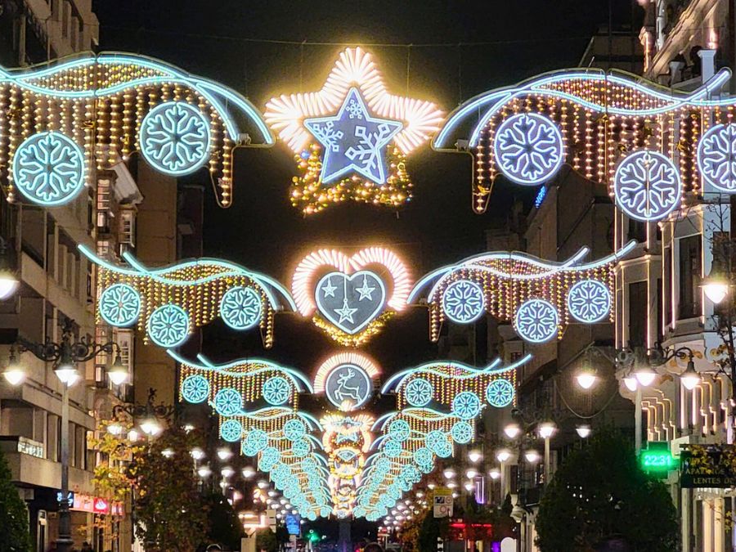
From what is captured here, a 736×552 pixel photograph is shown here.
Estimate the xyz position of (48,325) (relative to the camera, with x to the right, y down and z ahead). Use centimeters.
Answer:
(-1140, 175, 6834)

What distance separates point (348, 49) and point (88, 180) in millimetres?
4029

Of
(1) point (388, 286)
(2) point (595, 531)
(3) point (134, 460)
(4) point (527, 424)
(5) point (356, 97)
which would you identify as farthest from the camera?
(4) point (527, 424)

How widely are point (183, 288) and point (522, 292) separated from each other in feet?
27.2

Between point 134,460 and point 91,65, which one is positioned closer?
point 91,65

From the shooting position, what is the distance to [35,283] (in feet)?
210

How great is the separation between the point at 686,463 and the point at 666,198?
888cm

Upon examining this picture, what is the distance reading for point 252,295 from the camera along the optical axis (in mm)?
41000

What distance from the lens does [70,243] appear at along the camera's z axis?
7453 cm

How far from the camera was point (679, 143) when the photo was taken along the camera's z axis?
88.7 feet

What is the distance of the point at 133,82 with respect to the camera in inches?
1015

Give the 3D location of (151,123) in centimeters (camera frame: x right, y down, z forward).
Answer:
(-275, -193, 2437)

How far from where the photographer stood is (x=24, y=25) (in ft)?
199

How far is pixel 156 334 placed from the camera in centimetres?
4228

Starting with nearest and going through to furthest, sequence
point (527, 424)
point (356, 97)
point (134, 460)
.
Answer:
point (356, 97) → point (134, 460) → point (527, 424)

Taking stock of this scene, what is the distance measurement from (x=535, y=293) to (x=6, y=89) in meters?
21.6

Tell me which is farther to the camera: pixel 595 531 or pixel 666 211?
pixel 595 531

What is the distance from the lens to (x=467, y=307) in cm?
4085

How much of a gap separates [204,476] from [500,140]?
5109 cm

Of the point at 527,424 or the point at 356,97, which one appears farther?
the point at 527,424

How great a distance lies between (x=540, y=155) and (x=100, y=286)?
80.4 feet

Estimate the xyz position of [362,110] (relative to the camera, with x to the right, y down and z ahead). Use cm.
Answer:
(-7, -219, 2544)

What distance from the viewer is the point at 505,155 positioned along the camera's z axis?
82.5ft
